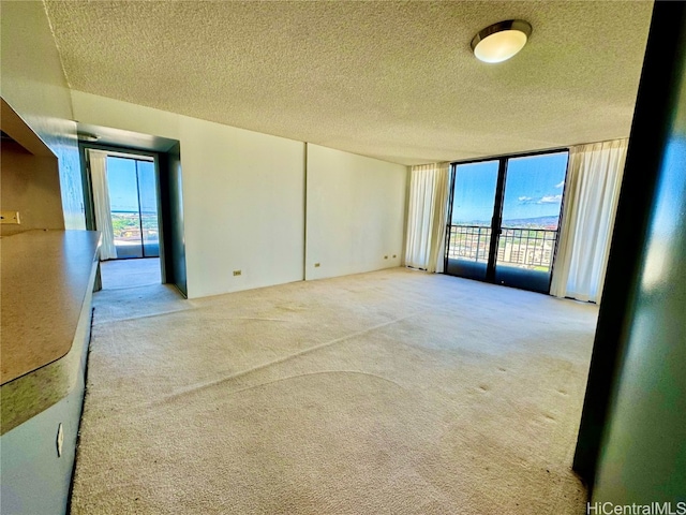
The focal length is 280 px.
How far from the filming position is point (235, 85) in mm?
2590

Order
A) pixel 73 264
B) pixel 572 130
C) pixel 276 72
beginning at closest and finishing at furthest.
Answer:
pixel 73 264
pixel 276 72
pixel 572 130

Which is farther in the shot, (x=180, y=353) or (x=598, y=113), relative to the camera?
(x=598, y=113)

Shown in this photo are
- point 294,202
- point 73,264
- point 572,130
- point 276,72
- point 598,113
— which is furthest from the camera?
point 294,202

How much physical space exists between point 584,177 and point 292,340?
4.63 meters

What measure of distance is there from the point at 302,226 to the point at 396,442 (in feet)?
12.4

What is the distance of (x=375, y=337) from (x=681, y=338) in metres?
2.27

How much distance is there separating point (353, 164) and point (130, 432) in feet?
16.1

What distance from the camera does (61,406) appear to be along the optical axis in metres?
1.14

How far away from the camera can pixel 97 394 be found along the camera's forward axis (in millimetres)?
1801

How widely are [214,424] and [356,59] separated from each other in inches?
102

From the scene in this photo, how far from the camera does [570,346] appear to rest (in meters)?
2.71

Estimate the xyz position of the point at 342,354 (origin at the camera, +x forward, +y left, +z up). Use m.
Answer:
(2.42, 0.00, -0.83)

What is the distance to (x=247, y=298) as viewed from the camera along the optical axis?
385 centimetres

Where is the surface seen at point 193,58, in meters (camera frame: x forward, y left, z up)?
(2.16, 1.14, 1.52)

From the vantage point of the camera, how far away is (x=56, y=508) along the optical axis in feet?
3.18

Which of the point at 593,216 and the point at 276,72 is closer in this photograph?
the point at 276,72

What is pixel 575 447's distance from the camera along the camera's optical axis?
1471mm

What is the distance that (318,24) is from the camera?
174 centimetres

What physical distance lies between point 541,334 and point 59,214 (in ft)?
14.5

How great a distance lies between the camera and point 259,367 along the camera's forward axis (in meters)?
2.18

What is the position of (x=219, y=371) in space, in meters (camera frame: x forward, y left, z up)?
(2.11, 0.92, -0.85)
